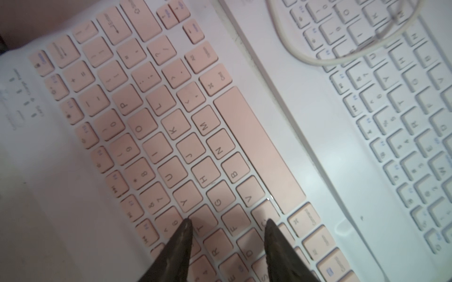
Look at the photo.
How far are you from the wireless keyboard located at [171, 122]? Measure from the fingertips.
Approximately 6.9 cm.
